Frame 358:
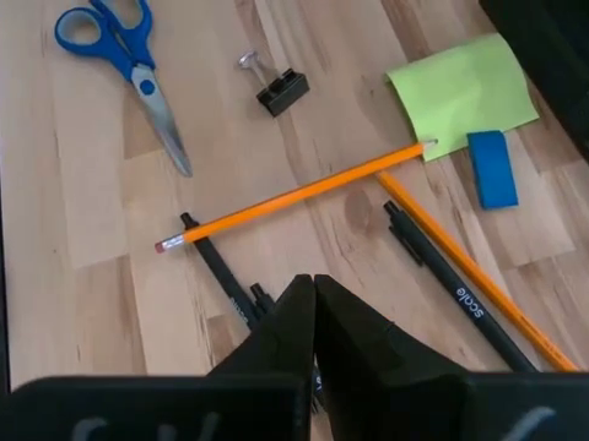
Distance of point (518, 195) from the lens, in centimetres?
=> 24.3
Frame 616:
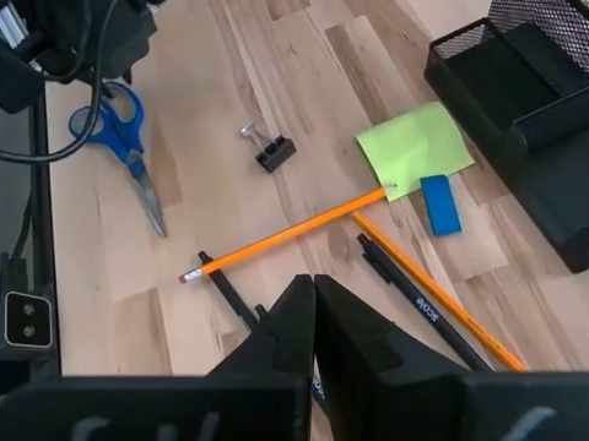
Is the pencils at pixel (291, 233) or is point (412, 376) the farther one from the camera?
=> pencils at pixel (291, 233)
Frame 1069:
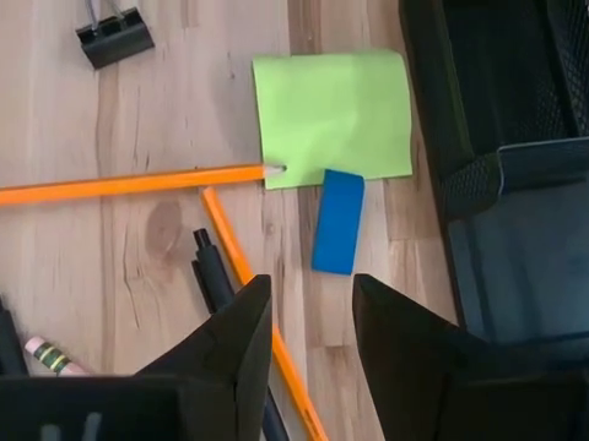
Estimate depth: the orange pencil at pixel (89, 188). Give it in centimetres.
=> 17.7
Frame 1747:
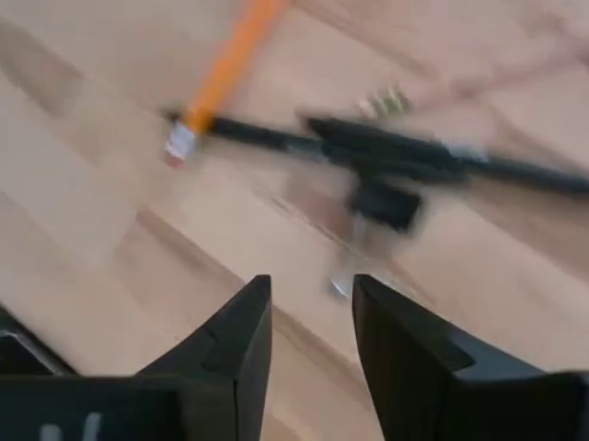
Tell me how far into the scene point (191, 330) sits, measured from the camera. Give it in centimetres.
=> 19.9
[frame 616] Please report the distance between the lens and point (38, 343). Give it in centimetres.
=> 30.3
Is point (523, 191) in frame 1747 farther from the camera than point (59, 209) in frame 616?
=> No.
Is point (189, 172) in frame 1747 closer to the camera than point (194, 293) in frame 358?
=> Yes.
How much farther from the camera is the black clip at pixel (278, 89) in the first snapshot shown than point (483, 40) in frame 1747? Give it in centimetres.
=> 9.1
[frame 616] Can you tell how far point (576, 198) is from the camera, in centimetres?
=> 29.9
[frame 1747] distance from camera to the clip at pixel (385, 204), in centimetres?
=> 18.3
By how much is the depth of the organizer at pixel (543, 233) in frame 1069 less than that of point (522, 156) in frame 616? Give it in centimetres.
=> 6.7
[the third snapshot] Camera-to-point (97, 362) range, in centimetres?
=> 17.6
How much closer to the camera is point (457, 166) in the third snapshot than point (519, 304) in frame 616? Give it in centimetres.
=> 9.7
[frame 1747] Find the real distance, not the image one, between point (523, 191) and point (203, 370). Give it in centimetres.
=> 17.1
